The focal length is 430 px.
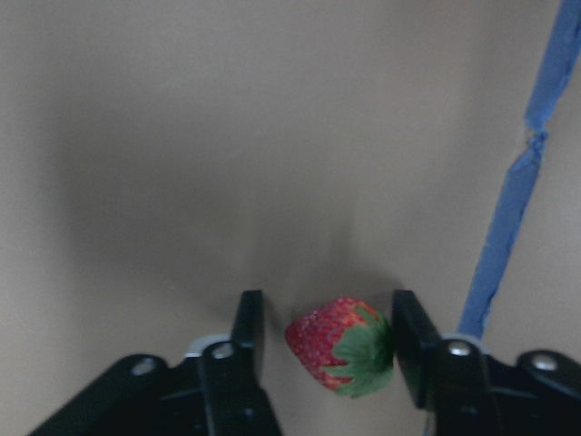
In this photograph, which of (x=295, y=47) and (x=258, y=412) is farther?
(x=295, y=47)

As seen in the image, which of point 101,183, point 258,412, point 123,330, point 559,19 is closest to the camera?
point 258,412

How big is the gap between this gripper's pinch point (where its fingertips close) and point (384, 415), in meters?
0.05

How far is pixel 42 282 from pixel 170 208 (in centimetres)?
5.9

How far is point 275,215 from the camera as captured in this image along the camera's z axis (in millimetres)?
142

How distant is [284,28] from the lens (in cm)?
12.2

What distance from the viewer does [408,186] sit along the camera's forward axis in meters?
0.14

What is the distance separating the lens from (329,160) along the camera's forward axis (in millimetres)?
135

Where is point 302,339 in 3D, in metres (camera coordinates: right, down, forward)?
(0.002, 0.041, 0.141)

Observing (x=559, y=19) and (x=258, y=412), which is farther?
(x=559, y=19)

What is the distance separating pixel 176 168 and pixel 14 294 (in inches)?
3.23

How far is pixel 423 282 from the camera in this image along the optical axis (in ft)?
0.49

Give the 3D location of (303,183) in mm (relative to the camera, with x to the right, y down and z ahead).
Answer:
(2, -11, 138)

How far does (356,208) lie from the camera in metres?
0.14

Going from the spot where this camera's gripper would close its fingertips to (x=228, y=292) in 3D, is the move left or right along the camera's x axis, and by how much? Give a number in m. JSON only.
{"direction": "left", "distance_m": 0.037}

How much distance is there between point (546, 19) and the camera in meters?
0.12

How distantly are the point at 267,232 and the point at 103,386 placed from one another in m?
0.07

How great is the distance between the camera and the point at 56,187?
0.14m

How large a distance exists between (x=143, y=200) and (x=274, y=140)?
49mm

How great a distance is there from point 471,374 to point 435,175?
0.205ft

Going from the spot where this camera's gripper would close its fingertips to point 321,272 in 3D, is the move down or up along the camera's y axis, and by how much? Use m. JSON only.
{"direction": "up", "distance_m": 0.019}

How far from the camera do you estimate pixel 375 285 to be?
5.95 inches

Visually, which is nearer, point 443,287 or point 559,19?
point 559,19

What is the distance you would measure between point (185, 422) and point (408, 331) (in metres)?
0.07

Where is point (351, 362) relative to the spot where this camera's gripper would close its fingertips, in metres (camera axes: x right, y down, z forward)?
(0.005, 0.006, -0.030)

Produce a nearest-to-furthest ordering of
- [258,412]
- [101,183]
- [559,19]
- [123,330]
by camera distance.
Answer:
1. [258,412]
2. [559,19]
3. [101,183]
4. [123,330]

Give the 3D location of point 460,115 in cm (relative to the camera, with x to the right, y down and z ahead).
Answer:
(5.0, -3.0, 12.9)
